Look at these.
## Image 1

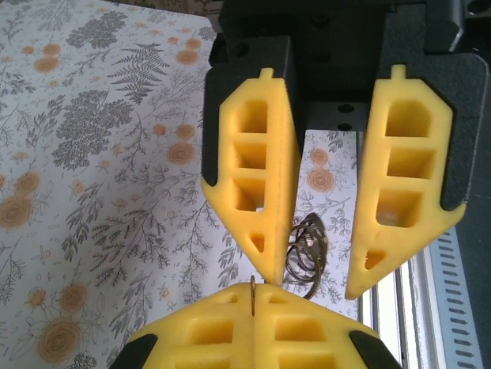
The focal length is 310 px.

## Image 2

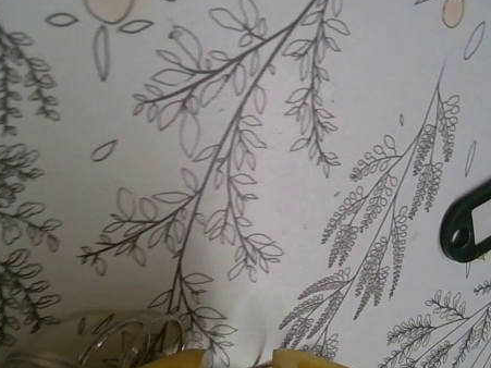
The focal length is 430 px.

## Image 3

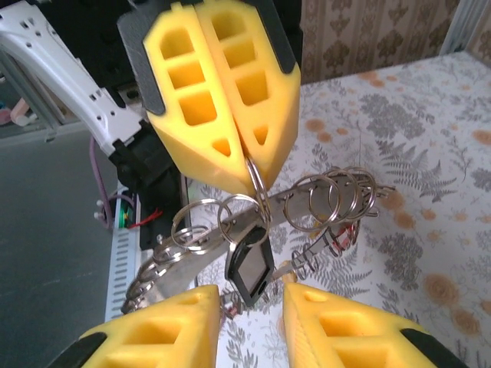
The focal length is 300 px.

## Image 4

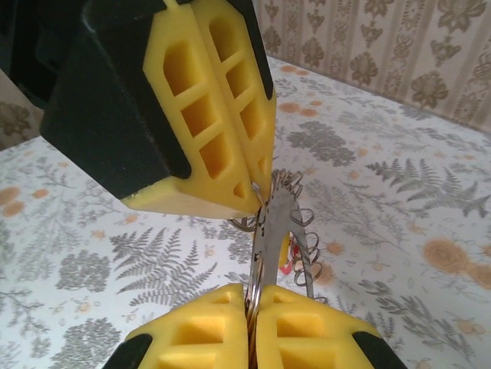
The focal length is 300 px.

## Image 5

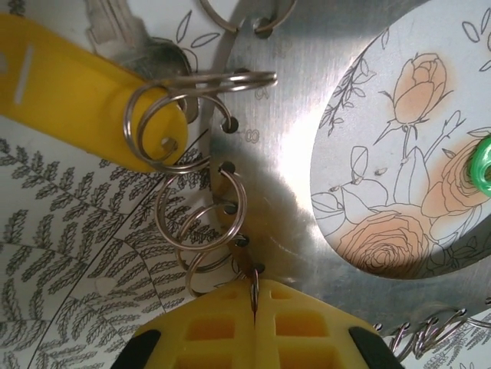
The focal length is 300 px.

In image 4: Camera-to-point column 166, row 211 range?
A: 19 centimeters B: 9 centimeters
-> B: 9 centimeters
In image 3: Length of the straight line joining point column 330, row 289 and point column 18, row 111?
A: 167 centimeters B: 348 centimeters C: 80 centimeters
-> C: 80 centimeters
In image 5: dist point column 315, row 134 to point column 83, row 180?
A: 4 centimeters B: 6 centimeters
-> B: 6 centimeters
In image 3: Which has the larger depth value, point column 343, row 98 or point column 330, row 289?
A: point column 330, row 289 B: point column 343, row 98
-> B: point column 343, row 98
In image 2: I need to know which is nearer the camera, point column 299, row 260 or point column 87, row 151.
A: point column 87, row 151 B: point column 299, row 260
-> A: point column 87, row 151
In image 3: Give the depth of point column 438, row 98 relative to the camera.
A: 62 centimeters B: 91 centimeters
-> A: 62 centimeters
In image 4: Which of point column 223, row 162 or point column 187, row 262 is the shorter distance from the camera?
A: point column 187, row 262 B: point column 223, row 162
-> B: point column 223, row 162
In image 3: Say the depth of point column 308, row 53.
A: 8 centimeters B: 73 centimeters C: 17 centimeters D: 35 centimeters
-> B: 73 centimeters
